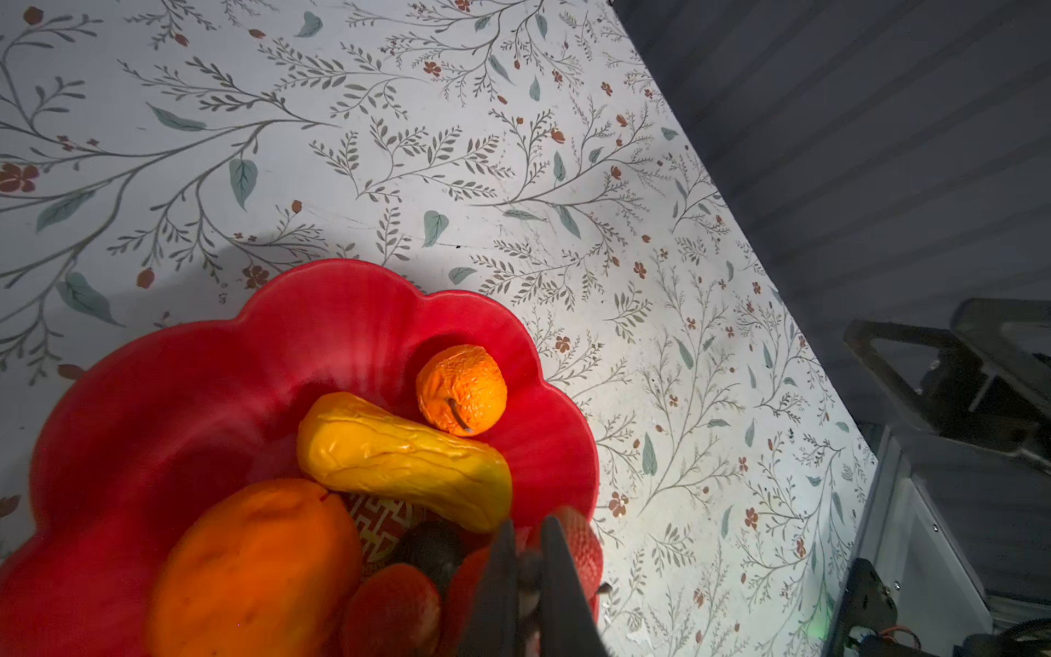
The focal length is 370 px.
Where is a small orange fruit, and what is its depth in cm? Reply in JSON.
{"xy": [461, 388], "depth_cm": 20.3}
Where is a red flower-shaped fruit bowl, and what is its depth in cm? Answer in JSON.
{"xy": [173, 425], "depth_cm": 16.0}
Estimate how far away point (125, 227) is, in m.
0.196
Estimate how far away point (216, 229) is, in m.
0.214
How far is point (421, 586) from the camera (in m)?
0.136
